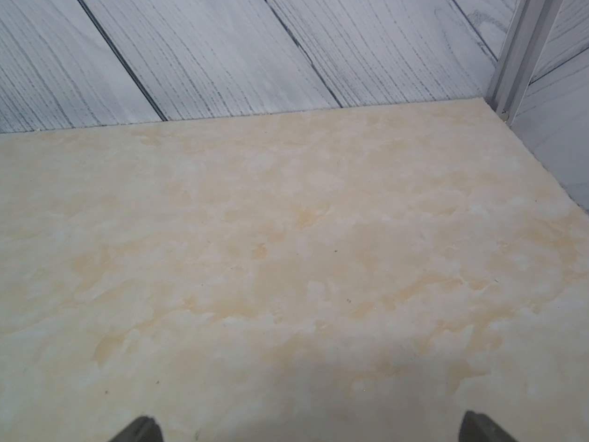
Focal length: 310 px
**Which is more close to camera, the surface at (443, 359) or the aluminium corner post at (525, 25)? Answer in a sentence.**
The closer one is the surface at (443, 359).

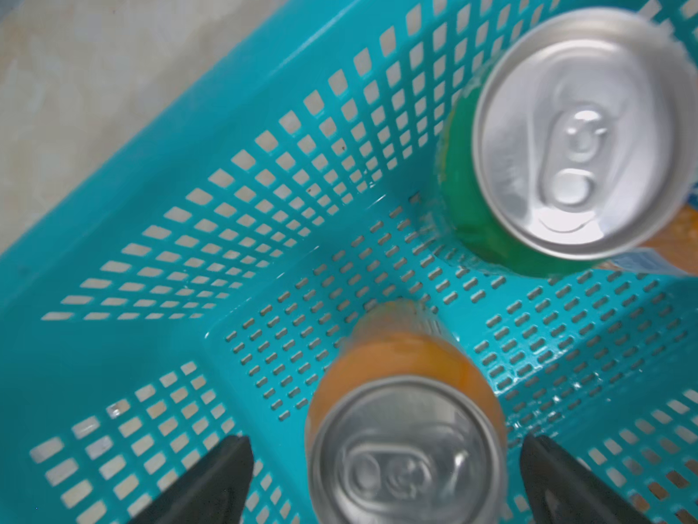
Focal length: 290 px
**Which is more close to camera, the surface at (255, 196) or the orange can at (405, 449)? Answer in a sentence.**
The closer one is the orange can at (405, 449).

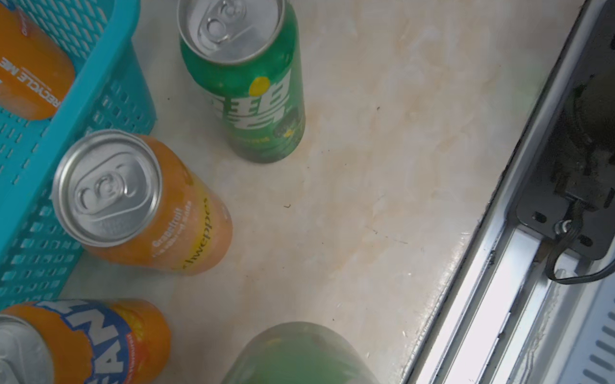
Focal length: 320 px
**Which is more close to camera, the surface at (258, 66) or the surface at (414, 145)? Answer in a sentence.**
The closer one is the surface at (258, 66).

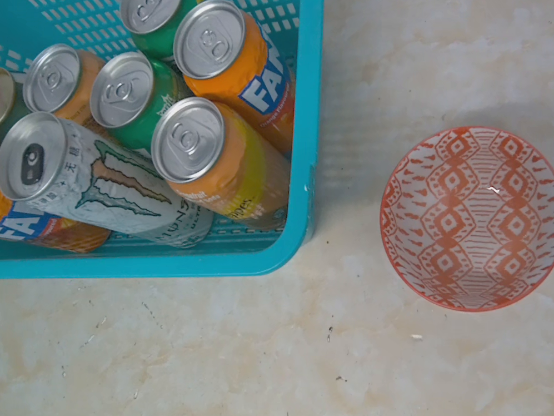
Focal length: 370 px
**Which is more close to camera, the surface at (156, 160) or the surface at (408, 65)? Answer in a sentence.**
The closer one is the surface at (156, 160).

